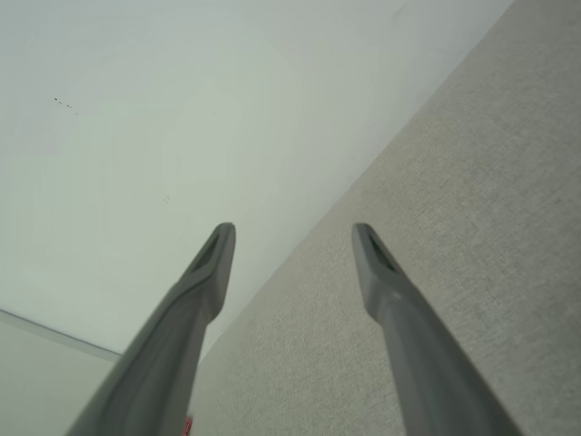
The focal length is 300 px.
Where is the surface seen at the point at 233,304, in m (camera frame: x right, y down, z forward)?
(-0.161, 0.247, 0.847)

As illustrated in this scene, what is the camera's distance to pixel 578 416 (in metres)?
0.122

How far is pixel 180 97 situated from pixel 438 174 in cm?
47.5

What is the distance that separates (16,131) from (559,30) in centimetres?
87.7

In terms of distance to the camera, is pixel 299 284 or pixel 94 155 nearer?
pixel 299 284

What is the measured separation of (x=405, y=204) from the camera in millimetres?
296

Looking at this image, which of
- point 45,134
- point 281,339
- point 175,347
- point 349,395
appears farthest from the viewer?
point 45,134

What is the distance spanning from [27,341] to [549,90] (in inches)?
51.89

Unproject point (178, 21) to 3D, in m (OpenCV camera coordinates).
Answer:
(-0.185, -0.326, 0.481)

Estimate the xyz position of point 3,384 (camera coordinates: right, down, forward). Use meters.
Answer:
(-0.821, 0.477, 0.806)

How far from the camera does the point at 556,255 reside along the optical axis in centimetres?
15.8

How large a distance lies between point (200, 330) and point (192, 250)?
705 mm

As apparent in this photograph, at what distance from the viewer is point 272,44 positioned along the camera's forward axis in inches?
19.44

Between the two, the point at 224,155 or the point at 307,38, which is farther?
the point at 224,155

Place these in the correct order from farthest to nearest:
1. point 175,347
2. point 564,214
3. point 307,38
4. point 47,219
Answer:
point 47,219, point 307,38, point 564,214, point 175,347

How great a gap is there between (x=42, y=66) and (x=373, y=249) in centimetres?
71.1

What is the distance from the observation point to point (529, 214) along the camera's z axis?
183mm

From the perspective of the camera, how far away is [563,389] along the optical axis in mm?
131

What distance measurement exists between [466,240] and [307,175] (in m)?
0.431

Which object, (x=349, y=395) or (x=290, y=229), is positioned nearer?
(x=349, y=395)

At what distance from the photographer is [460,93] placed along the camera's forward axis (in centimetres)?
31.6

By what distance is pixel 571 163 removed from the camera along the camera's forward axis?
174 mm

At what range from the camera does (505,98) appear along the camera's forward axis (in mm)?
250
